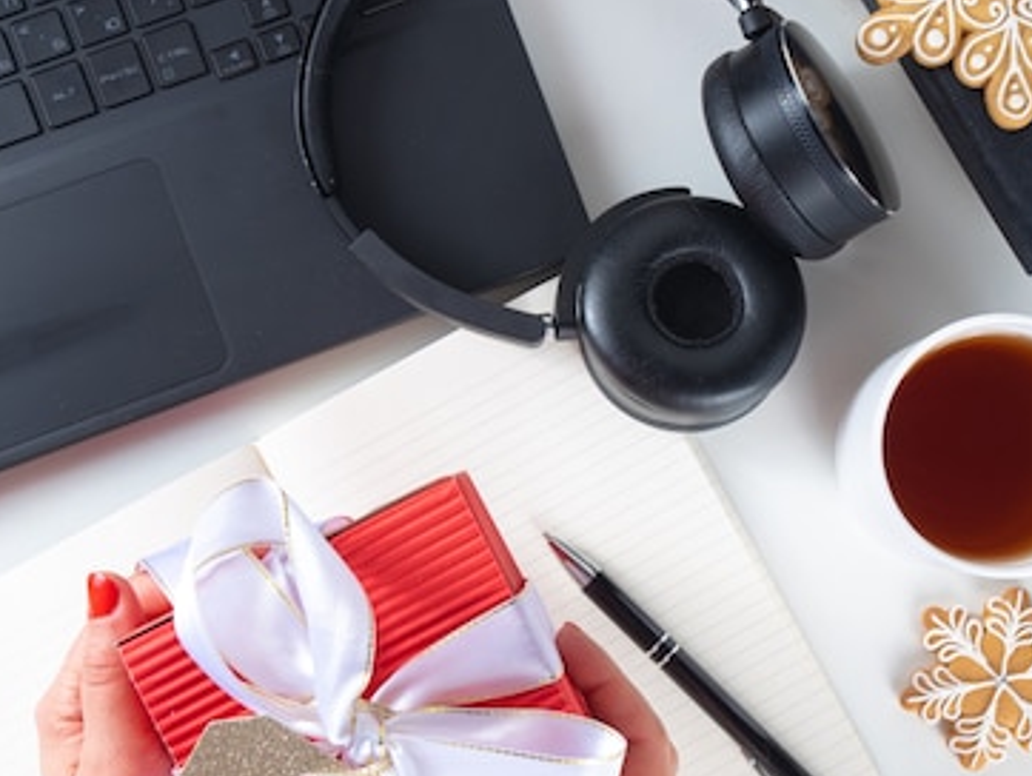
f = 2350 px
Question: Distance of the black headphones from the lens, in cm?
Answer: The depth is 75.5 centimeters.

